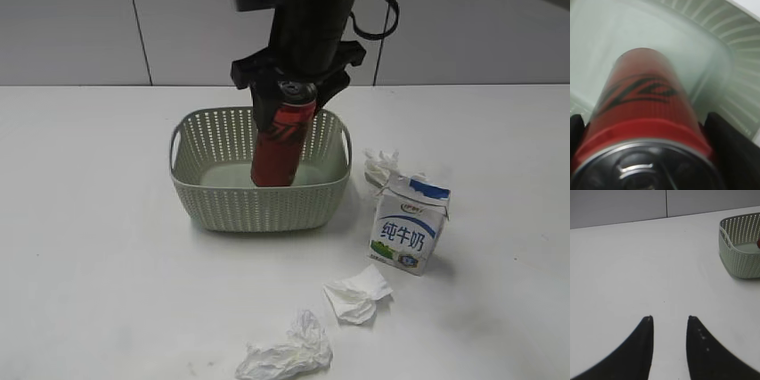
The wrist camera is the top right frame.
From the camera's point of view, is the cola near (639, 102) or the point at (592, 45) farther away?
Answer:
The point at (592, 45)
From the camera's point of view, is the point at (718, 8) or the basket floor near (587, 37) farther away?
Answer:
The basket floor near (587, 37)
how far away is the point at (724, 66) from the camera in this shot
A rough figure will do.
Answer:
24 cm
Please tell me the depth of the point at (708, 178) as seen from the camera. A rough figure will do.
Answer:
8 cm
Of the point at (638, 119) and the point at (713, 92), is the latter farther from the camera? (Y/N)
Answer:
Y
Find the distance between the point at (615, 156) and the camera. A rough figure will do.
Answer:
7 cm
